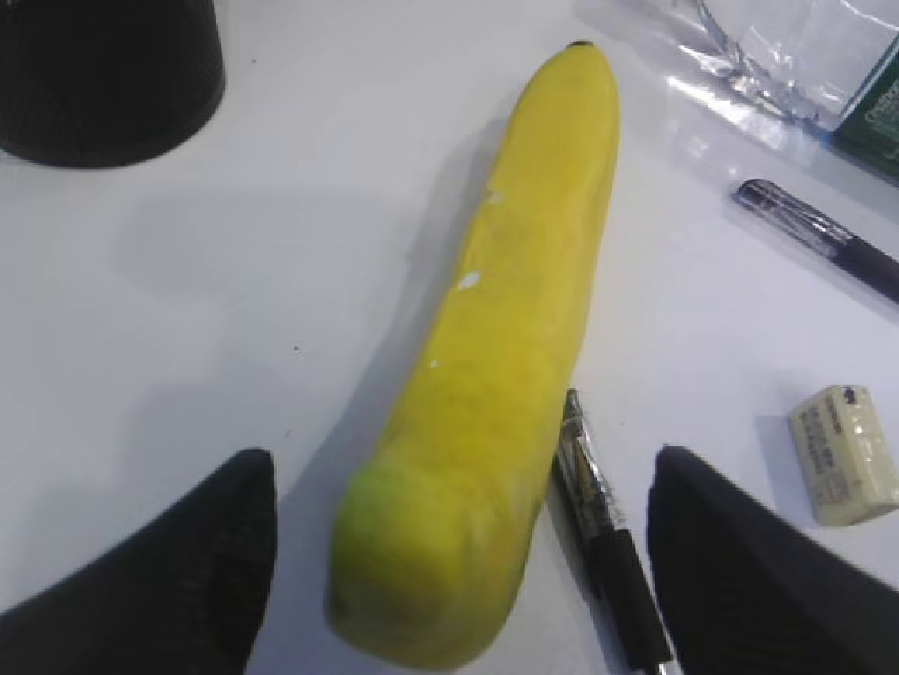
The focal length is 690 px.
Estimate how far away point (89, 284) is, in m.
0.19
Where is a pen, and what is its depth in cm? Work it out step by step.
Location: (615, 575)
Opposite edges: (582, 544), (626, 528)
Span in pixels = √((626 − 582)² + (544 − 528)²) = 47 px
True span ≈ 1.1 cm
Depth = focal length × true span / span in pixels = 690 × 1.1 / 47 = 16.1 cm
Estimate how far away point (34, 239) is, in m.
0.20
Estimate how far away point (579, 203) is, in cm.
18.6
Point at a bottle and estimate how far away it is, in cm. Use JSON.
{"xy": [816, 59], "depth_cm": 24.7}
